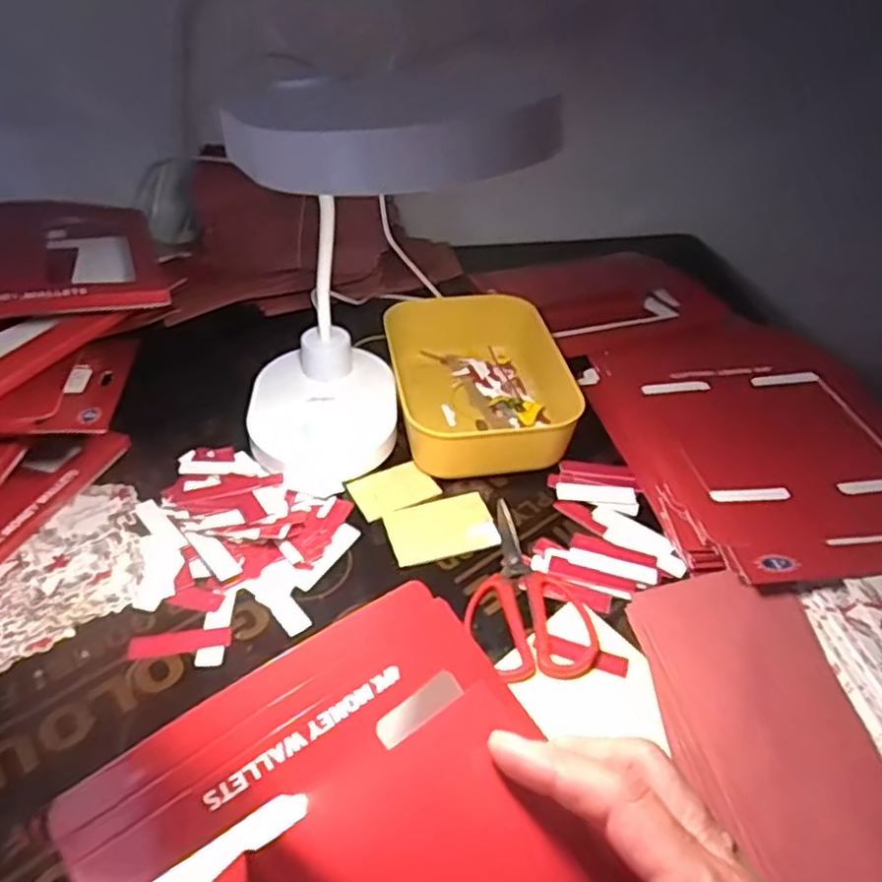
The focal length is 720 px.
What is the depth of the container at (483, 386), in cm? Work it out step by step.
Edges: (397, 393), (583, 393)
Actual span ≈ 15.9 cm
Span in pixels = 583 − 397 = 186 px
Distance = focal length × actual span / span in pixels = 720 × 15.9 / 186 = 61.5 cm
